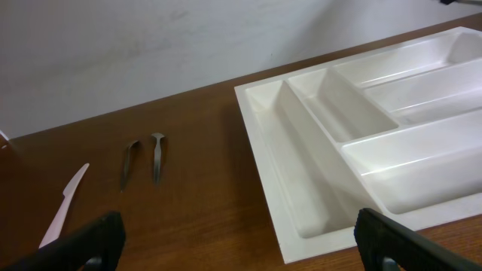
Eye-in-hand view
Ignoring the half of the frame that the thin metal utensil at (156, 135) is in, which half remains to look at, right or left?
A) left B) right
B
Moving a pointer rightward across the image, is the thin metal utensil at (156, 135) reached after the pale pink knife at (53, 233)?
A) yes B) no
A
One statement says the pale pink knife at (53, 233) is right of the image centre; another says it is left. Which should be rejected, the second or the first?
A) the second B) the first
B
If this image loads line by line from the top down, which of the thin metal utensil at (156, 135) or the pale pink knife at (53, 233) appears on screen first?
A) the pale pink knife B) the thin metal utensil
B
